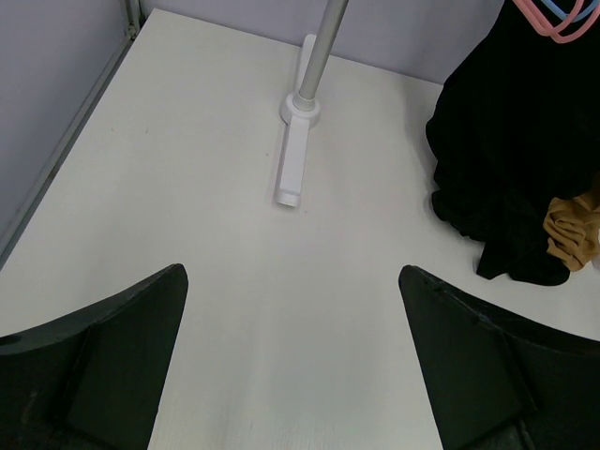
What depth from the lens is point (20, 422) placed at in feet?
0.206

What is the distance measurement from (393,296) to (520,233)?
0.629 ft

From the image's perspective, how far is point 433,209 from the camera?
54.7cm

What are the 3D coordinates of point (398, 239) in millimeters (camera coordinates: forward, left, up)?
(506, -135, -15)

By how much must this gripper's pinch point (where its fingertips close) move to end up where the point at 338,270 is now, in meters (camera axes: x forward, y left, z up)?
(0.314, -0.049, -0.034)

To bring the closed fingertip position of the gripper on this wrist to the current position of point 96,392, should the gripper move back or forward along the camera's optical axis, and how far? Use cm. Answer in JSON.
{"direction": "back", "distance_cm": 6.6}

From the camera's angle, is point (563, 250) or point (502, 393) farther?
point (563, 250)

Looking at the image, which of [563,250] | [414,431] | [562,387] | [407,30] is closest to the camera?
[562,387]

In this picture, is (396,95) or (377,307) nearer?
(377,307)

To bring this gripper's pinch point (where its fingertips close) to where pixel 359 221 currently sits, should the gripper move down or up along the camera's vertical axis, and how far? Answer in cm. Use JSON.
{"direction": "up", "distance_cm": 2.9}

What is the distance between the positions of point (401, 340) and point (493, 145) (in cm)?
30.5

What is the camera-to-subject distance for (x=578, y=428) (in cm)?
6.1

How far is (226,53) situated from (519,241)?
1.783 ft

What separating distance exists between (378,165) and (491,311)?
1.612 feet

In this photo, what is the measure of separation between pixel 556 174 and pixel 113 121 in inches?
23.17

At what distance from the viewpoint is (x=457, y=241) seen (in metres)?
0.526

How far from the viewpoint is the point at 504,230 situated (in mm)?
482

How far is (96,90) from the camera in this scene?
0.549m

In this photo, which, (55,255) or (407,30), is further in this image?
(407,30)

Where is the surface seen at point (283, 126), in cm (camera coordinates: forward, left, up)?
(56.6, 2.8, 15.9)

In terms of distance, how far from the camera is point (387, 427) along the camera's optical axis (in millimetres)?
383

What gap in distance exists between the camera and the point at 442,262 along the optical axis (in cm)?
50.3

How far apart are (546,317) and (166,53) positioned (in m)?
0.695

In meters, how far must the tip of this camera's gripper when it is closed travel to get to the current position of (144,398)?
0.069

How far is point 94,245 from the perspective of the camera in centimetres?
41.3

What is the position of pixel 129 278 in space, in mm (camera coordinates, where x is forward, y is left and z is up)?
(404, 190, -56)

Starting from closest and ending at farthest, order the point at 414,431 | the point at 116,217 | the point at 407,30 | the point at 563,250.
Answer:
the point at 414,431 < the point at 116,217 < the point at 563,250 < the point at 407,30
